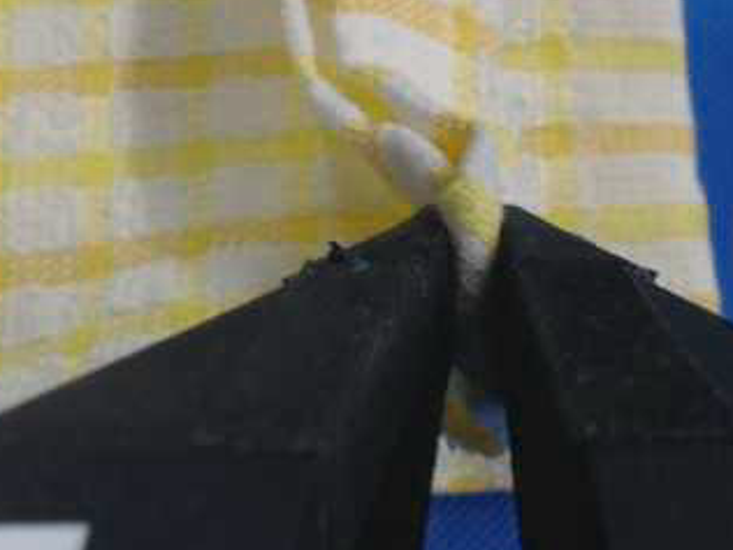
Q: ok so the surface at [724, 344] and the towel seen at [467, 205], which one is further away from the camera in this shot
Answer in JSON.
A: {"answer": "towel seen at [467, 205]"}
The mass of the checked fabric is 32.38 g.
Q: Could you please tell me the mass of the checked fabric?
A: The mass of the checked fabric is 32.38 g.
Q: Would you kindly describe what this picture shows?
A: A close-up view shows two black gripper fingers pinching a yellow and white checked cloth that lies on a blue surface.
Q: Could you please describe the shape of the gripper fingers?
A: They are angular and wedge-like, with sloping outer edges that narrow towards the tips.
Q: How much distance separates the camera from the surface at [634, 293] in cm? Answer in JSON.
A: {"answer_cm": 12.5}
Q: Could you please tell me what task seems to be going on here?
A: The gripper seems to be grasping a piece of cloth, perhaps to lift or fold it.
